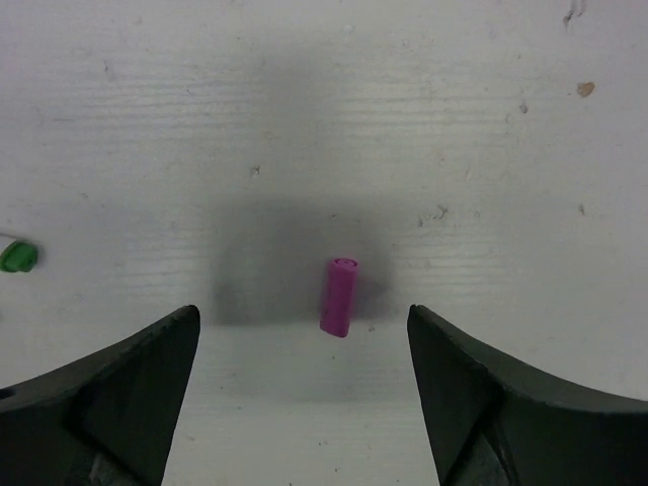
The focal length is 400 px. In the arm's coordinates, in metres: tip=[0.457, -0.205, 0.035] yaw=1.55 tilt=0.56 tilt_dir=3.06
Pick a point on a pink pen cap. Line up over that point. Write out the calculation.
Pink pen cap: at (340, 296)
Going straight down, the gripper lands at: (308, 292)
Offset right in the image ≈ 0.013 m
Offset up in the image ≈ 0.001 m
Image right, in the arm's axes = (cos(yaw), sin(yaw)) = (cos(1.55), sin(1.55)) = (0.021, 1.000)
Image up, in the arm's axes = (-sin(yaw), cos(yaw)) = (-1.000, 0.021)
Move = offset right × image right + offset up × image up = 0.013 × (0.021, 1.000) + 0.001 × (-1.000, 0.021) = (-0.001, 0.013) m
Target = tip + move = (0.457, -0.205) + (-0.001, 0.013) = (0.456, -0.192) m
Distance to move = √((-0.001)² + 0.013²) = 0.013 m
Lined up before the move (within 0.02 m)? 0.013 < 0.02, so yes
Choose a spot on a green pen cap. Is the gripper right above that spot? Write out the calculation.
Green pen cap: at (17, 255)
Going straight down, the gripper lands at: (308, 292)
Offset right in the image ≈ -0.109 m
Offset up in the image ≈ 0.020 m
Image right, in the arm's axes = (cos(yaw), sin(yaw)) = (cos(1.55), sin(1.55)) = (0.021, 1.000)
Image up, in the arm's axes = (-sin(yaw), cos(yaw)) = (-1.000, 0.021)
Move = offset right × image right + offset up × image up = -0.109 × (0.021, 1.000) + 0.020 × (-1.000, 0.021) = (-0.022, -0.109) m
Target = tip + move = (0.457, -0.205) + (-0.022, -0.109) = (0.435, -0.314) m
Distance to move = √((-0.022)² + (-0.109)²) = 0.111 m
Lined up (within 0.02 m)? 0.111 ≥ 0.02, so no
